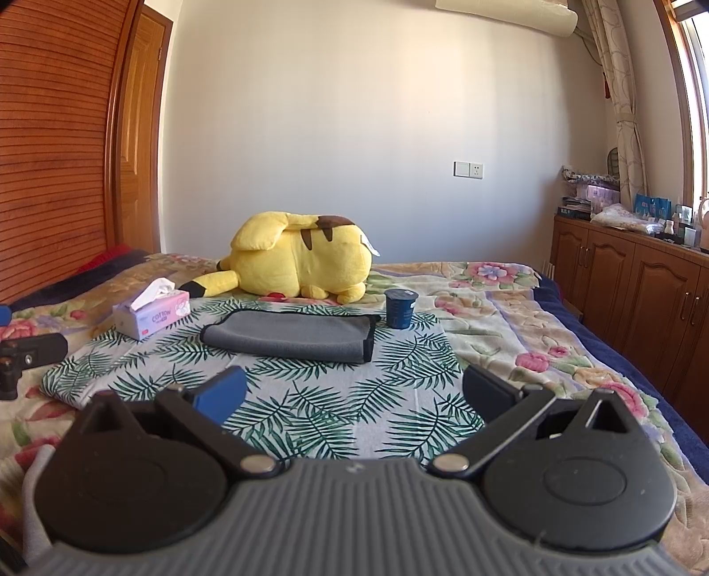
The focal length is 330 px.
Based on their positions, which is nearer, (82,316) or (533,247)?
(82,316)

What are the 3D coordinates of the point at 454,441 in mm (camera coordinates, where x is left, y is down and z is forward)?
(-115, 175, 341)

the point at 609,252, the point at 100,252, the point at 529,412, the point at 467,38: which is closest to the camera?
the point at 529,412

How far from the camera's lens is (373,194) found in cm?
177.7

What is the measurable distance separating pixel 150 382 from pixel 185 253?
1814mm

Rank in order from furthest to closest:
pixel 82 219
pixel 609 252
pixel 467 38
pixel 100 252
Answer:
pixel 467 38, pixel 609 252, pixel 100 252, pixel 82 219

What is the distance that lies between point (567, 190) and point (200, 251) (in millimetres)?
2349

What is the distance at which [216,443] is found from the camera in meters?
0.061

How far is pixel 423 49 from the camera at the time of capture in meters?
1.482

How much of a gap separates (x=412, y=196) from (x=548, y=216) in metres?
0.850

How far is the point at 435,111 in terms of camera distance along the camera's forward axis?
159.9 cm

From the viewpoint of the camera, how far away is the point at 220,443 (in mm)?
61

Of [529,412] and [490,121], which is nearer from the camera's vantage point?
[529,412]

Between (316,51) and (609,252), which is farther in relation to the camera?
(316,51)

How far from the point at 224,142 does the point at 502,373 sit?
1.907 m

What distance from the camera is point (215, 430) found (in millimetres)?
66

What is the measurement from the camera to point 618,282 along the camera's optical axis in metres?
1.096

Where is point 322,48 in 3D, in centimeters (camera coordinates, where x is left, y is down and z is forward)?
(19.4, -140.1, 152.1)

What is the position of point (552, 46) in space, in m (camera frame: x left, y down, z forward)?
(-1.245, -1.539, 1.353)

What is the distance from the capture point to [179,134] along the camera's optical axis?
5.653 ft

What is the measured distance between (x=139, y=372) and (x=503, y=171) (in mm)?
1898

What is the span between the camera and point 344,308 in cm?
73.3

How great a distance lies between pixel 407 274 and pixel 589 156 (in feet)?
5.214
